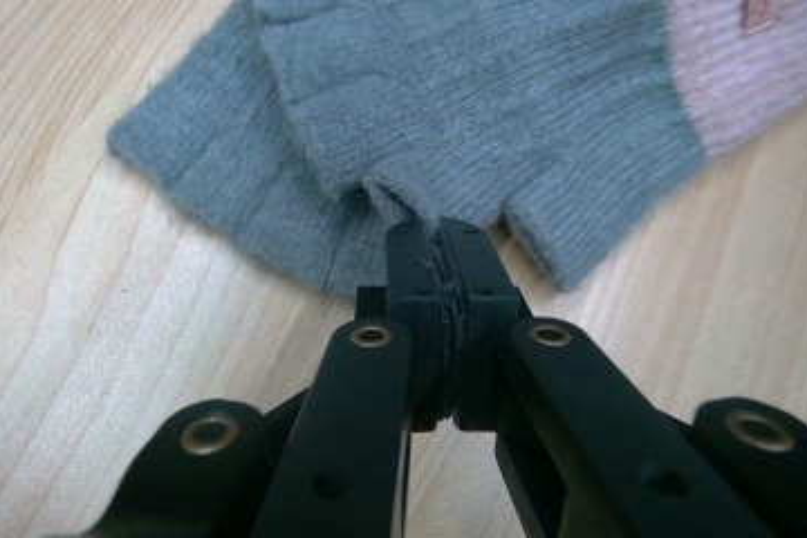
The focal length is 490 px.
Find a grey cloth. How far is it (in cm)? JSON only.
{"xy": [344, 117], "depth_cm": 11.6}
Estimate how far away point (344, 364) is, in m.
0.07
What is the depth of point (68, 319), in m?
0.12
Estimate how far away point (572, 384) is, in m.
0.07
